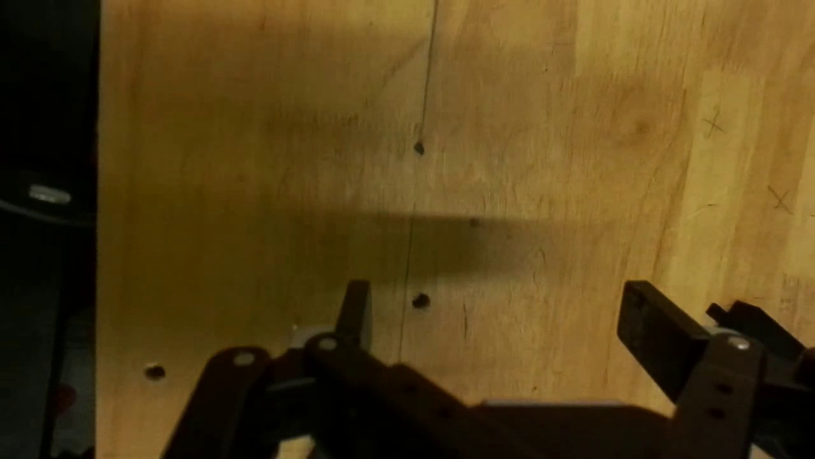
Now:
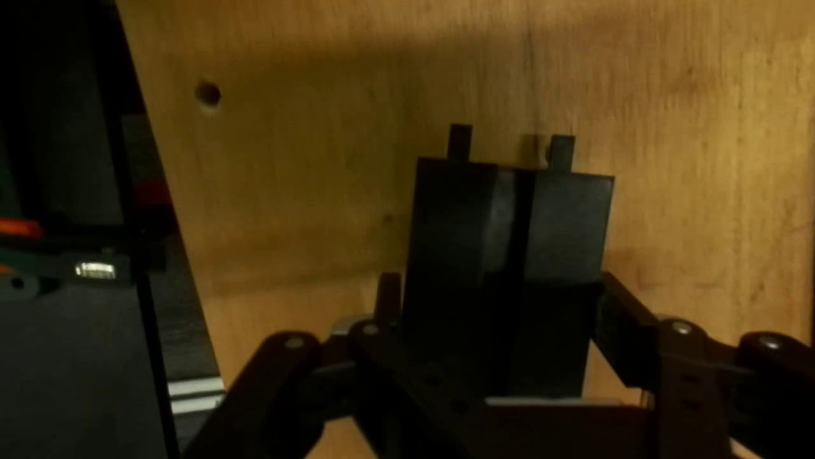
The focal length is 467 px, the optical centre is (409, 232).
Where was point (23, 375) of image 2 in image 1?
out of view
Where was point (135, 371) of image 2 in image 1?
out of view
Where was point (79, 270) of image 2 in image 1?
out of view
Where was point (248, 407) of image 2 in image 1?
on the gripper
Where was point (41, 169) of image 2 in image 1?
out of view
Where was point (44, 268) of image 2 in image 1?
out of view
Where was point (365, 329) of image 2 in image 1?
on the gripper
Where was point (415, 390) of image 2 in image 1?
on the gripper
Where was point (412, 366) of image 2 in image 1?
on the gripper
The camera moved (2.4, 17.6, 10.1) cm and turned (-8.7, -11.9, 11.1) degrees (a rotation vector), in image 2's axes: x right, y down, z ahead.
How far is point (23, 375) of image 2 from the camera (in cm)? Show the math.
In image 1: out of view, so can't triangulate
Depth: about 29.4 cm
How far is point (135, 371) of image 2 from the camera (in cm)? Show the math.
In image 1: out of view, so can't triangulate
Depth: about 29.7 cm
